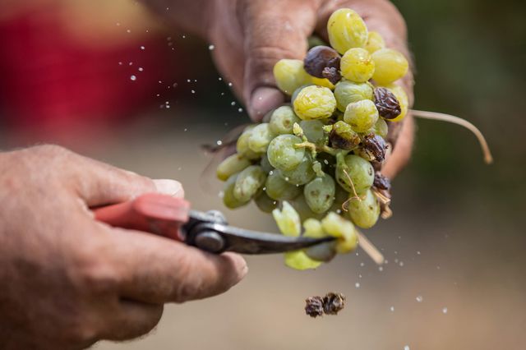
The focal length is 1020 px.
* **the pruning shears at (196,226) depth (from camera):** 46.5 centimeters
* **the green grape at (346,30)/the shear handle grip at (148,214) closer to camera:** The shear handle grip
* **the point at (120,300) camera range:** 46.8 centimeters
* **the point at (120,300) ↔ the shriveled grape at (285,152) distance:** 11.2 centimeters
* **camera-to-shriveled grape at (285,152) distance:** 51.2 centimeters
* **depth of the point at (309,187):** 52.6 centimeters
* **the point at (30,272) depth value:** 45.4 centimeters
